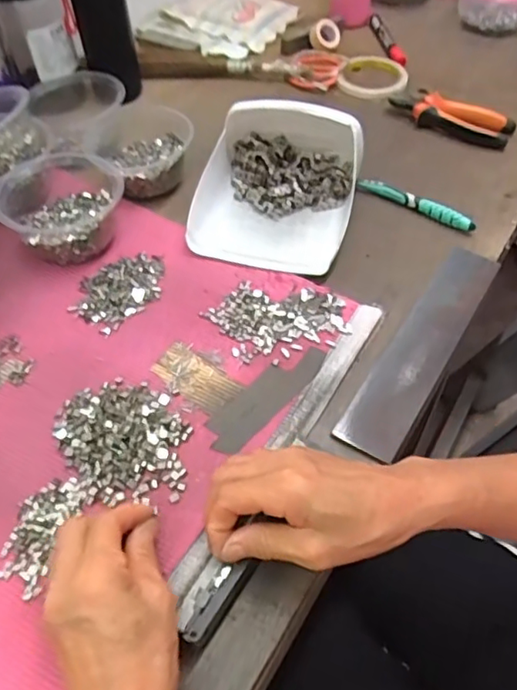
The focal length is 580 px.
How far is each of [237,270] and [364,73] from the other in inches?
16.00

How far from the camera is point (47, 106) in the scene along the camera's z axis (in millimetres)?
759

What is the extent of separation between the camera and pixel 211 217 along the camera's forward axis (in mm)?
591

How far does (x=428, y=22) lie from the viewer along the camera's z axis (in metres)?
0.883

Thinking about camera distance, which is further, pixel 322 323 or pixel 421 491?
pixel 322 323

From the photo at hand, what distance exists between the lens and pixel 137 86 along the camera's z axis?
746 millimetres

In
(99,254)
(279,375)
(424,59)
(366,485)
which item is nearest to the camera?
(366,485)

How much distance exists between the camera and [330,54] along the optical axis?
0.775m

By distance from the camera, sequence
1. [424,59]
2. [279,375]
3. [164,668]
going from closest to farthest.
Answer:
1. [164,668]
2. [279,375]
3. [424,59]

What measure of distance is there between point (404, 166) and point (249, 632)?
513 millimetres

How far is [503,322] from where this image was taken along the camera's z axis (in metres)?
1.403

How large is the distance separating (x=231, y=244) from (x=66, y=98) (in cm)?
37.1

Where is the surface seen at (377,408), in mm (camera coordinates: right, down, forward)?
(94, 50, 457)

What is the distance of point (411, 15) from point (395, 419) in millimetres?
735

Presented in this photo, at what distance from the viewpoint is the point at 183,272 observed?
1.776 feet

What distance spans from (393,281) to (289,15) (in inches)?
22.15

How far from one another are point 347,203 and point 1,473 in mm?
401

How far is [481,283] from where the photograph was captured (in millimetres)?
529

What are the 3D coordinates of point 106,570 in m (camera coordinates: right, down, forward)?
(-0.081, 0.120, 0.314)

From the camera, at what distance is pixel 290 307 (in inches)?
19.85

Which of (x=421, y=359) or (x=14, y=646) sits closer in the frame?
(x=14, y=646)

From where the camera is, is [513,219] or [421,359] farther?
[513,219]

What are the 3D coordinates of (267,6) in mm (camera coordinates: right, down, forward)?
(14, -515, 862)
